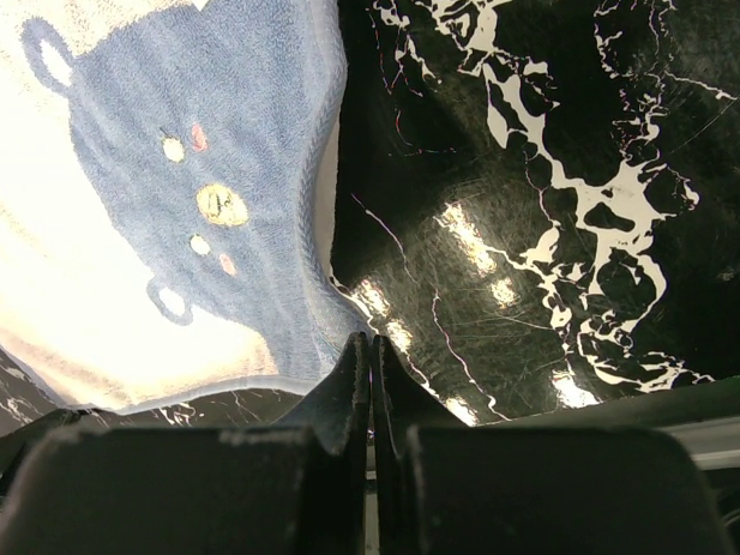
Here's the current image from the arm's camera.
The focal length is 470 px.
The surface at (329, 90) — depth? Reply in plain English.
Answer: The scene depth at the surface at (329, 90) is 18.0 centimeters.
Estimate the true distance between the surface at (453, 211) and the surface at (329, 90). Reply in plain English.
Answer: The vector from the surface at (453, 211) to the surface at (329, 90) has a length of 7.0 centimeters.
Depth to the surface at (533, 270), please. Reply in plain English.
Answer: The scene depth at the surface at (533, 270) is 20.0 centimeters.
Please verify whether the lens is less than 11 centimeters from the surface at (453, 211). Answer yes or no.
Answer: no
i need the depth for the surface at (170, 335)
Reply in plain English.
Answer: The picture puts the surface at (170, 335) at a depth of 32.4 centimeters.
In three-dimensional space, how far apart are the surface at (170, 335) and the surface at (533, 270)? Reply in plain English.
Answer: Straight-line distance, the surface at (170, 335) to the surface at (533, 270): 24.5 centimeters.
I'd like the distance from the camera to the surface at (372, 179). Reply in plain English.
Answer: From the look of it, the surface at (372, 179) is 20.6 centimeters from the camera.
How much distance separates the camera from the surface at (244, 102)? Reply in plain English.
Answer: Along the camera's viewing axis, the surface at (244, 102) is 20.3 centimeters out.
